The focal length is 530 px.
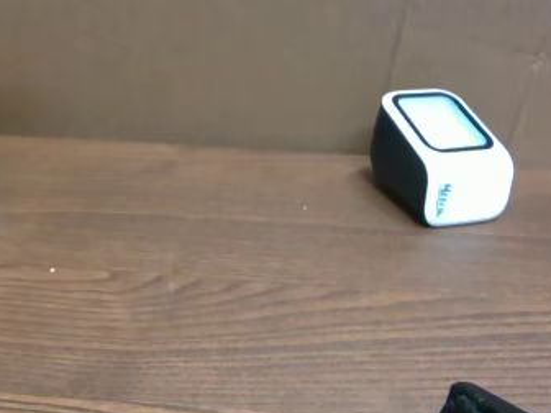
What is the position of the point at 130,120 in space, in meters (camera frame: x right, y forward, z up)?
(-0.173, 0.620, 0.103)

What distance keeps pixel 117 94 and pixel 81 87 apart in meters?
0.043

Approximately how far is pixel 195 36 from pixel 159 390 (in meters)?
0.403

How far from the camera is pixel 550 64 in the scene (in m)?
0.613

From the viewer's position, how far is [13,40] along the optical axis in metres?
0.567

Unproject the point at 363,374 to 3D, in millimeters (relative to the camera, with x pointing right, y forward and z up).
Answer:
(52, 336, -103)

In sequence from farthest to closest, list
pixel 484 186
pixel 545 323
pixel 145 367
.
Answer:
1. pixel 484 186
2. pixel 545 323
3. pixel 145 367

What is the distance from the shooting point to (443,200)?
49.6cm

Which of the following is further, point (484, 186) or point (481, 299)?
point (484, 186)

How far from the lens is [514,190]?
59.7 centimetres

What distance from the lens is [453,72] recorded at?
61.1cm

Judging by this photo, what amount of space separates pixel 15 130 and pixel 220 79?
10.35 inches

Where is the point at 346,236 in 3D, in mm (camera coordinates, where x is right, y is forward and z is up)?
(59, 475, -26)

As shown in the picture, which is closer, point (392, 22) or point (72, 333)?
point (72, 333)

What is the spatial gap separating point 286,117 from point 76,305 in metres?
0.357

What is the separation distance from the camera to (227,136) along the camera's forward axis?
2.084 ft

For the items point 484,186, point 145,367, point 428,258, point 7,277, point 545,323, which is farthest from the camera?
point 484,186

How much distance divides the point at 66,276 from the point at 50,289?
19 millimetres

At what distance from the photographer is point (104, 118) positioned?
0.618 meters

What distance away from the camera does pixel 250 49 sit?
0.587 m

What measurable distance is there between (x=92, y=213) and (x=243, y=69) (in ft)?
0.803

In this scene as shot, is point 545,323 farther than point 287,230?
No

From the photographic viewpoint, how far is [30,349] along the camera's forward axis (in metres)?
0.310
